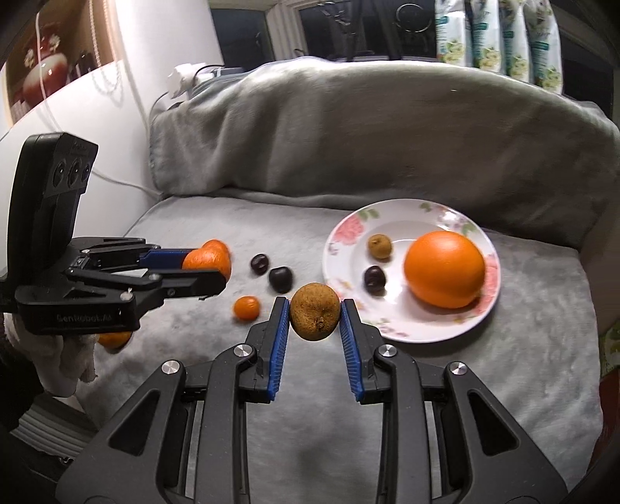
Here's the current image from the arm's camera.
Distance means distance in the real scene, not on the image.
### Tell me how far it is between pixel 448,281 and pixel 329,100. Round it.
Roughly 22 cm

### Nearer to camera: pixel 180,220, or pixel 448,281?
Pixel 448,281

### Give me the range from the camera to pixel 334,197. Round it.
Roughly 34 cm

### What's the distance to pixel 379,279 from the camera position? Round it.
Roughly 21 cm

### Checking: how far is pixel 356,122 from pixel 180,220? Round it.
Roughly 35 cm

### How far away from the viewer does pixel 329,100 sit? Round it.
Roughly 23 cm

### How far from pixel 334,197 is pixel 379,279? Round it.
Roughly 17 cm

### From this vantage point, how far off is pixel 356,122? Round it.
Roughly 24 cm

